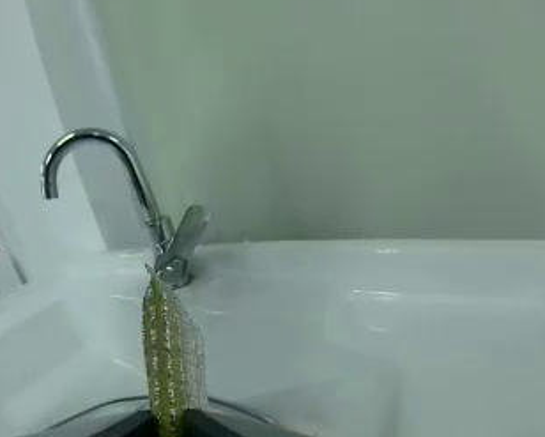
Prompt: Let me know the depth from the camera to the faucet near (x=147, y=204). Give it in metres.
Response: About 0.349 metres

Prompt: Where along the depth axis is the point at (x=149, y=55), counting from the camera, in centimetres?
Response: About 51.1 centimetres

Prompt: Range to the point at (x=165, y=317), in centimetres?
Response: About 10.2 centimetres

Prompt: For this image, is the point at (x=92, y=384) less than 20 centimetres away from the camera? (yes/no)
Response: No

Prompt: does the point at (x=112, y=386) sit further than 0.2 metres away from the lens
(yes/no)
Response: Yes

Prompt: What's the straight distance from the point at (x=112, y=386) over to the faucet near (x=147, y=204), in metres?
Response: About 0.317 metres

